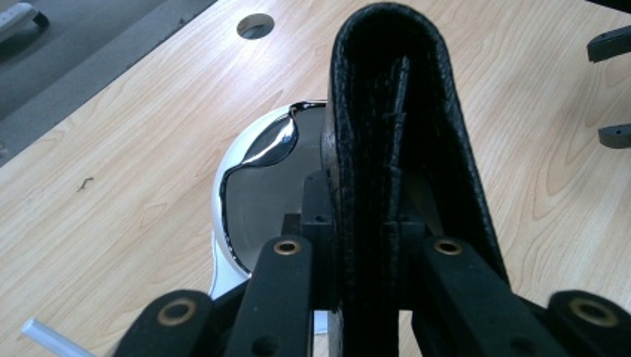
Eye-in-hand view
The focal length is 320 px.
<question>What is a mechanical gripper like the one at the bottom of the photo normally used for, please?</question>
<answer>Grasping and holding objects</answer>
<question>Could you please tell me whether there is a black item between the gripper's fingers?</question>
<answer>Yes, there is a black item between the gripper's fingers.</answer>
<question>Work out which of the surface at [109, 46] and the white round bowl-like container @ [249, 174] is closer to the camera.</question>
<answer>the white round bowl-like container @ [249, 174]</answer>
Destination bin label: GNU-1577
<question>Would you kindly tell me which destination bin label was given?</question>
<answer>The destination bin label is GNU-1577.</answer>
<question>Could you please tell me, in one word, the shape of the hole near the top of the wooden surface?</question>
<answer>Round</answer>
